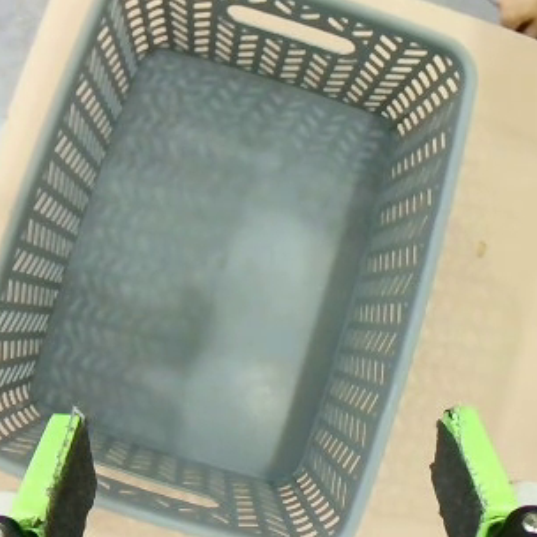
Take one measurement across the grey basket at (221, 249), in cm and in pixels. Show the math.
True size ≈ 22.5 cm
Edge pixels: (24, 190), (420, 315)
Size in the image = sqrt((420 - 24)^2 + (315 - 190)^2) = 415 px
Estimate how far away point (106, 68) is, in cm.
39.4
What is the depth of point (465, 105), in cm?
35.0
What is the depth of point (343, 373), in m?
0.416
